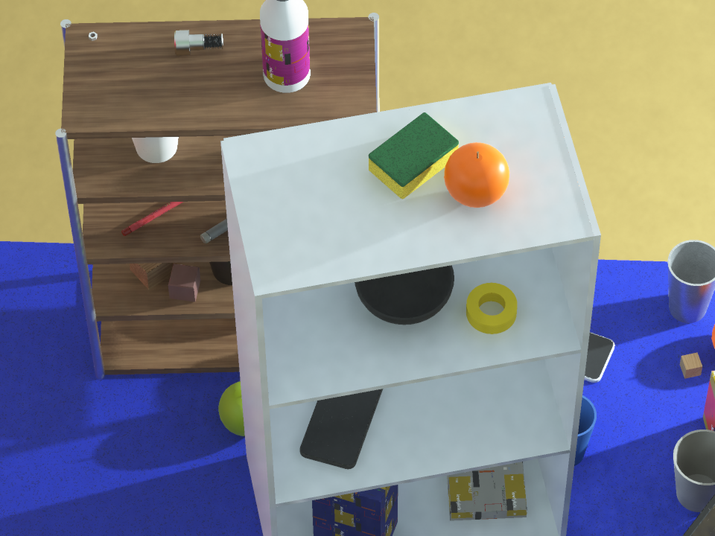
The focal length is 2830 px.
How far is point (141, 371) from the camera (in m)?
3.891
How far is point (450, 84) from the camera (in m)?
5.133
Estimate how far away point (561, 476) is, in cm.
363.7
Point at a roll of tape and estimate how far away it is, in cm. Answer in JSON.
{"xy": [486, 320], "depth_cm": 333.9}
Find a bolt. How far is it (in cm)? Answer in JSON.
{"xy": [194, 42], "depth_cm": 346.3}
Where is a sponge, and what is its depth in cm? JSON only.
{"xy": [412, 155], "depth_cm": 316.1}
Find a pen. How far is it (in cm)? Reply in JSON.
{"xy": [150, 217], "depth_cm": 367.7}
